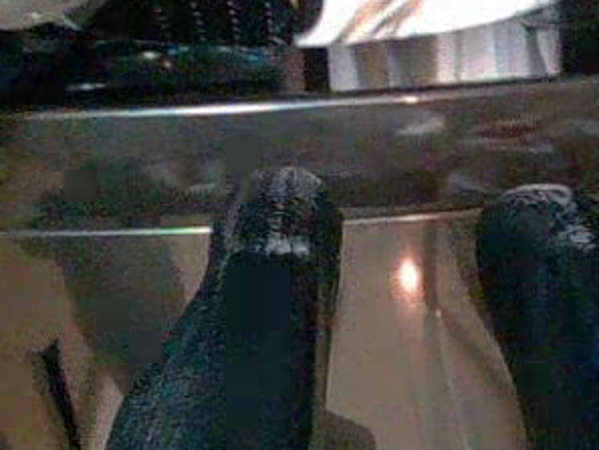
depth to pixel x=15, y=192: 29.1 cm
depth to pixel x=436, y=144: 27.2 cm
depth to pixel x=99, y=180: 28.3 cm
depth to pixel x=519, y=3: 35.4 cm
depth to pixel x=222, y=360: 6.8 cm
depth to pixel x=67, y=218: 29.7 cm
